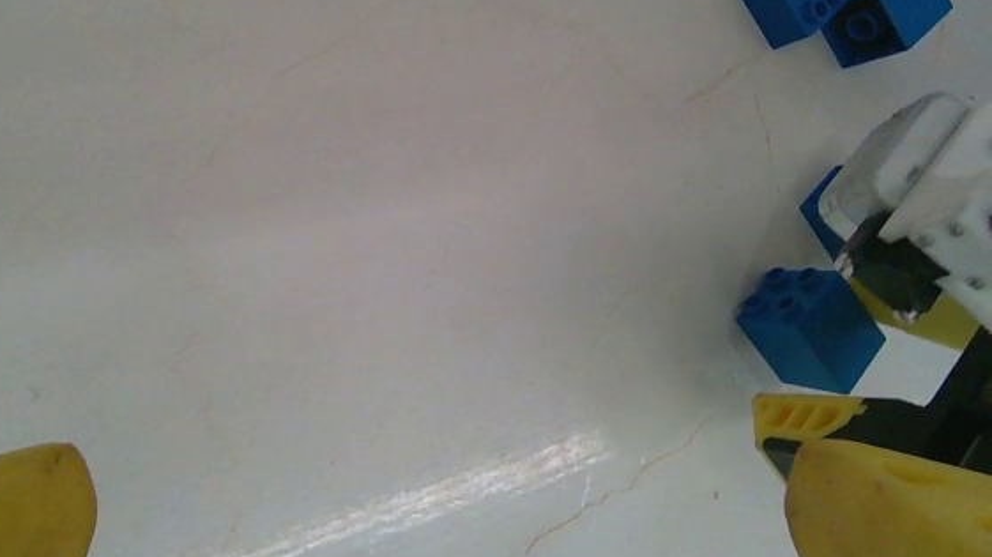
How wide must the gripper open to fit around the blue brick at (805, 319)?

0.042 m

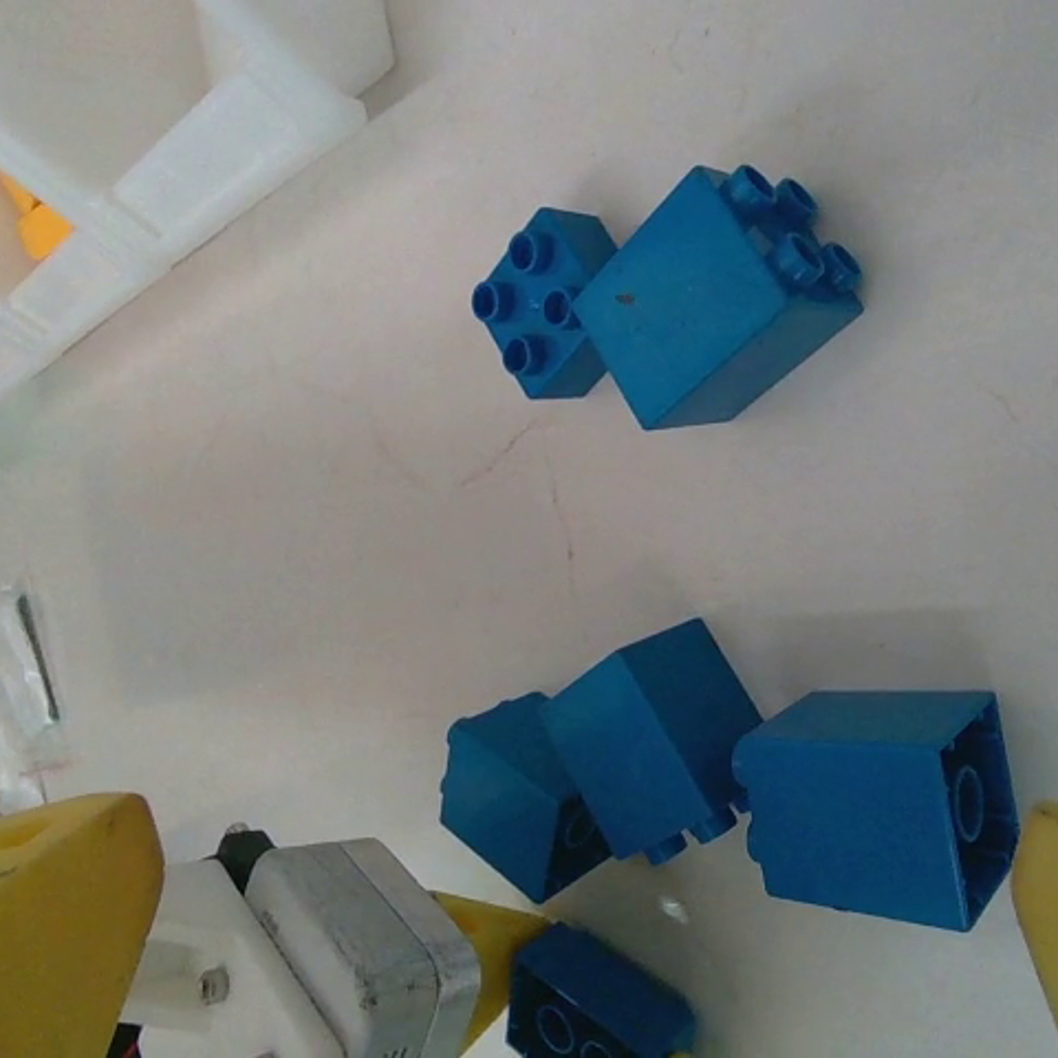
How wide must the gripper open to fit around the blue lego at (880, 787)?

0.047 m

